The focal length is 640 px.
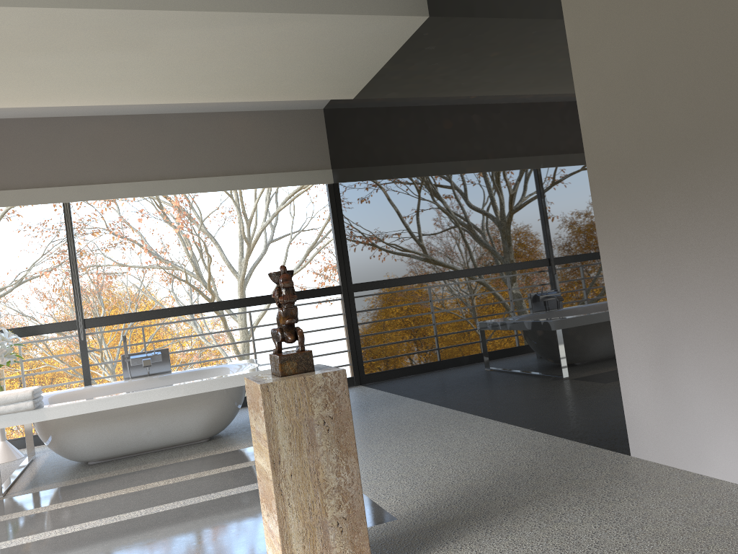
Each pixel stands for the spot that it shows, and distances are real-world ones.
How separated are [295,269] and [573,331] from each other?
17423 millimetres

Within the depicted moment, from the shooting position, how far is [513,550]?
2.18 metres

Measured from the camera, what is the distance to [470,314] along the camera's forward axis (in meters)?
4.37

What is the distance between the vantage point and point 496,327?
406cm

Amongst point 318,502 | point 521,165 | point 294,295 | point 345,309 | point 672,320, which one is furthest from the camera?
point 345,309

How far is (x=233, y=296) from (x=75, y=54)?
169 inches

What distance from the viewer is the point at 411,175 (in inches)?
197

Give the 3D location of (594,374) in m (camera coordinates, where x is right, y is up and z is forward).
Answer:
(1.14, -0.52, 3.22)

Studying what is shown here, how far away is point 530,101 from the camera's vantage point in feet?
11.3

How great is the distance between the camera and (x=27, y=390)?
407 centimetres

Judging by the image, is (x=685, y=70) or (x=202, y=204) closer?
(x=685, y=70)

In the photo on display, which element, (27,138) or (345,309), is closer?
(27,138)

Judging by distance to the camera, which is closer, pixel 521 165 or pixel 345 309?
pixel 521 165

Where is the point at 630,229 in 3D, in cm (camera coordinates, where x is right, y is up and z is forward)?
(118, 18, 288)

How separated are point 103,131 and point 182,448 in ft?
10.6

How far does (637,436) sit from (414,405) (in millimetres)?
2376

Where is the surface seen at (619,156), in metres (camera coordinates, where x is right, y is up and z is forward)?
(1.13, 0.51, 2.89)

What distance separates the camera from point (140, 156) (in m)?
6.24

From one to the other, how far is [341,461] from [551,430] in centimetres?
193

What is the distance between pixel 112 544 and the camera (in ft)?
9.21

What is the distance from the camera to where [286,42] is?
452 centimetres

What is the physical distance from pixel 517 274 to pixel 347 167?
9.99 feet

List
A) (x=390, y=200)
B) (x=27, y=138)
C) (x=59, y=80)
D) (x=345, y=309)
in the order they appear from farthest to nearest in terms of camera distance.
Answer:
(x=345, y=309) > (x=27, y=138) > (x=390, y=200) > (x=59, y=80)
